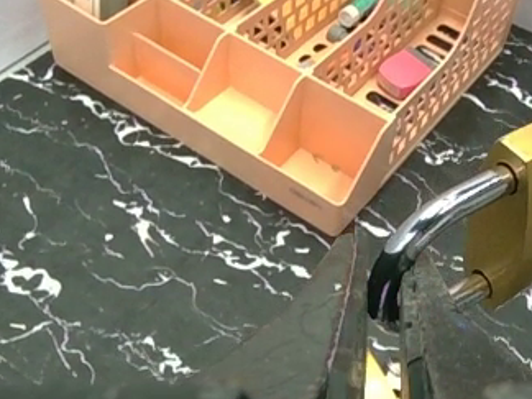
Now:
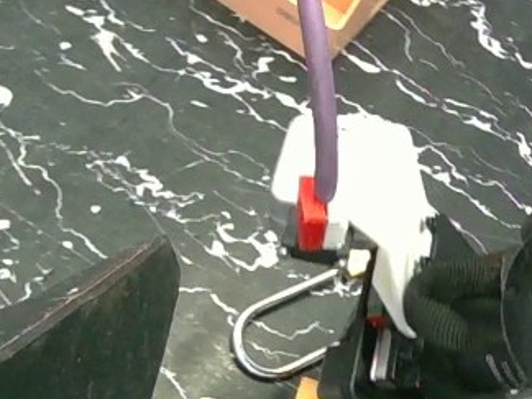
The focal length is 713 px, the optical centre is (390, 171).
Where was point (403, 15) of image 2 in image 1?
[416, 176]
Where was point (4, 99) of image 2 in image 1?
[54, 290]
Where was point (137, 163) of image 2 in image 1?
[161, 342]
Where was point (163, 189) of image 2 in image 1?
[182, 365]
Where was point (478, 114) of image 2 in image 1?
hidden
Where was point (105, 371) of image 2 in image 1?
on the gripper
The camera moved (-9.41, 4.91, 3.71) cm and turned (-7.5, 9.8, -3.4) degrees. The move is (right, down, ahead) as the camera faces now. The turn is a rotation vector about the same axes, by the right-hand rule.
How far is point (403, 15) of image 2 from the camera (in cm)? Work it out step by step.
Match in image 1: (416, 176)
Lens distortion: small
With the camera's turn undone = (416, 176) rotated by (7.5, -9.8, 3.4) degrees = (296, 80)
Shift in x = 296 - 403 = -107 px
Pixels from centre = 296 - 390 = -94 px
Depth = (focal length * move right - pixels from centre * move ahead) / shift = (713 * (-9.41) - (-94) * 3.71) / (-107) = (-6709.33 - (-348.74)) / (-107) = -6360.59 / (-107) = 59.4 cm
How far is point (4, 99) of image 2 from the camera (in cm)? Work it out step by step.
Match in image 1: (54, 290)
Lens distortion: small
With the camera's turn undone = (54, 290) rotated by (7.5, -9.8, 3.4) degrees = (-109, 177)
Shift in x = -109 - 4 = -113 px
Pixels from centre = -109 - 390 = -499 px
Depth = (focal length * move right - pixels from centre * move ahead) / shift = (713 * (-9.41) - (-499) * 3.71) / (-113) = (-6709.33 - (-1851.29)) / (-113) = -4858.04 / (-113) = 43.0 cm
